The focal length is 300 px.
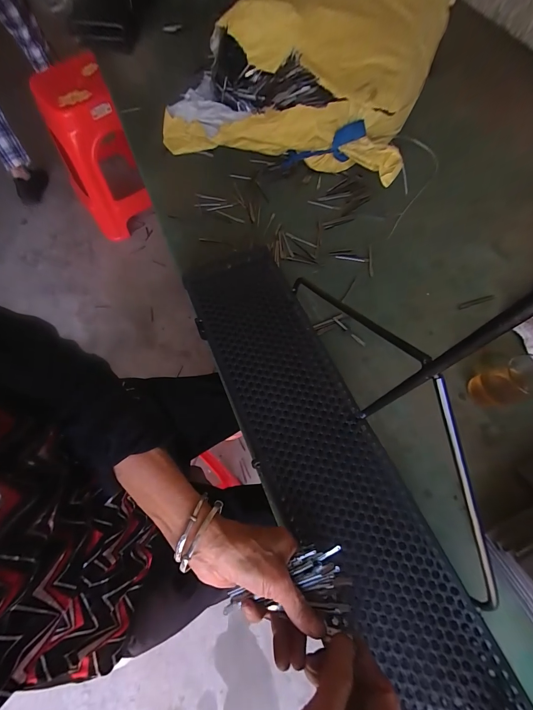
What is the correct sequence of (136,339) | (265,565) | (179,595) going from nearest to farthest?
(265,565) → (179,595) → (136,339)

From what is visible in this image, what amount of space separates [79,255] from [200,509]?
1.445 m

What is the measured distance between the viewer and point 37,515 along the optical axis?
219 millimetres

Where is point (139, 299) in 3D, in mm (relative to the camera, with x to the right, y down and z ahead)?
(-544, -228, 1203)

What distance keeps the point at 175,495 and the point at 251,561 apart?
8.6cm

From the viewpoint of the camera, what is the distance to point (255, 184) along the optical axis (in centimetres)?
65.9

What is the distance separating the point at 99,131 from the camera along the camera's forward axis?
3.330ft

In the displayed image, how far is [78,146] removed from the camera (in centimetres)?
106.2

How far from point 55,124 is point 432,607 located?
158.4cm

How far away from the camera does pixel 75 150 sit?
42.49 inches

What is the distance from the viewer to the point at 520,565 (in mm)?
343

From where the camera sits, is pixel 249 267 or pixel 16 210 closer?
pixel 249 267

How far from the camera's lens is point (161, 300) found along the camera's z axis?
1199 mm

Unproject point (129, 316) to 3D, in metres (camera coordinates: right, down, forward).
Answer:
(-0.581, -0.157, 1.184)

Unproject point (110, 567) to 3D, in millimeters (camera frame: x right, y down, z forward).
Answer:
(-177, 237, 309)

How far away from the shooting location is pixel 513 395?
44.8 centimetres

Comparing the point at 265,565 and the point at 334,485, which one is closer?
the point at 265,565

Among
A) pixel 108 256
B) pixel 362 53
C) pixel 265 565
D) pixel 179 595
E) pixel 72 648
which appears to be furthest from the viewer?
pixel 108 256

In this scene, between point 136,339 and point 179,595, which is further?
point 136,339

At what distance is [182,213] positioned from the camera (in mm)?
624

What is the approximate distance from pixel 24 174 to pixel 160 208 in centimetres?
118.3

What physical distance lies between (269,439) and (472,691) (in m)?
0.287

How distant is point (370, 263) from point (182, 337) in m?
0.792
